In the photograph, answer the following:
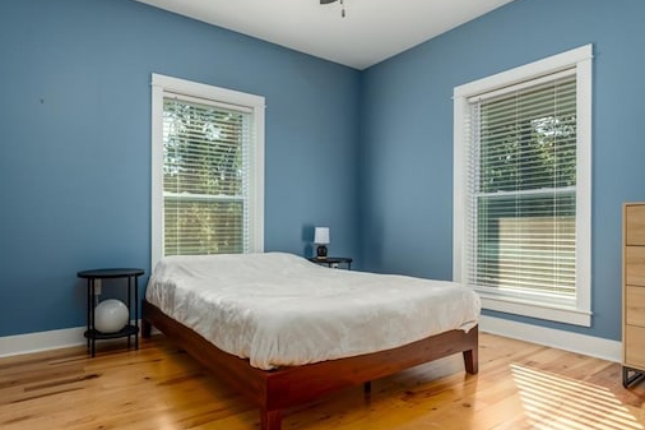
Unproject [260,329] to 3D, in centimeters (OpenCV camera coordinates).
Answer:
(-27, 50, 163)

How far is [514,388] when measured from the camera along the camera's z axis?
235cm

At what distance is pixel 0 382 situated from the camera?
2143 mm

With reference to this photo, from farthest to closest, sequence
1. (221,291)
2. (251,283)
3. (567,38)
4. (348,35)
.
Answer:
(348,35) → (567,38) → (251,283) → (221,291)

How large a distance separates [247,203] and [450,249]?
2081 millimetres

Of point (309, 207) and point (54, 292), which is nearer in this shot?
point (54, 292)

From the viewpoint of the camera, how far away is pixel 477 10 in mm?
3723

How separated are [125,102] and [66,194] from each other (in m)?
0.91

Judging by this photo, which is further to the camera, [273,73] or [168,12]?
[273,73]

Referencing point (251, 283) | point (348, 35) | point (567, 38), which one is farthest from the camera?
point (348, 35)

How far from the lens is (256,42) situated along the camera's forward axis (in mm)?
4065

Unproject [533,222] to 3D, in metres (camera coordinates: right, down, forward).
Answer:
(1.79, 0.07, 3.50)

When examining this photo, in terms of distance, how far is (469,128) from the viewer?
395 centimetres

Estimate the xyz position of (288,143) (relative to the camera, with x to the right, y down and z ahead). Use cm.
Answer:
(-38, -77, 426)

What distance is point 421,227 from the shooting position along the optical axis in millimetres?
4254

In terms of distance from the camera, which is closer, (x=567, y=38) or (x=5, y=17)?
(x=5, y=17)

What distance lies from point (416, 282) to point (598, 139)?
1768mm

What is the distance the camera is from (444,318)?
2.31m

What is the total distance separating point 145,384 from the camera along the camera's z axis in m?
2.21

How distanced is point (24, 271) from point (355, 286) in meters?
2.43

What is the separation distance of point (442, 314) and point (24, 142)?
10.3 feet

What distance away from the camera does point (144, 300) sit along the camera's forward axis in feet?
10.4

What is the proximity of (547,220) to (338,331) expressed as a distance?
2.45 m
